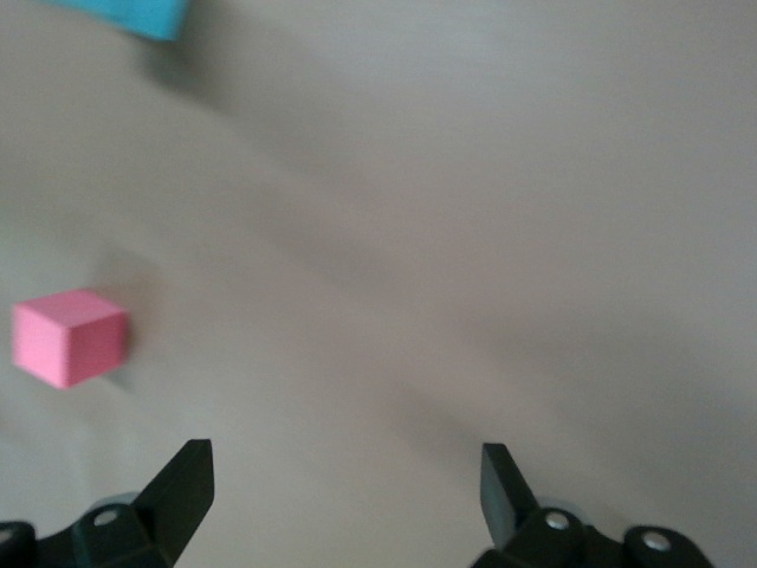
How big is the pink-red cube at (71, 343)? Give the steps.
Actual size ~ 8.7 cm
Edge pixels: (71, 291), (71, 386)
Size in the image = 386 - 291 = 95 px
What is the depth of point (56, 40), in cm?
39.2
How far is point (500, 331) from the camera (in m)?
0.302
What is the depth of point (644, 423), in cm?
28.3
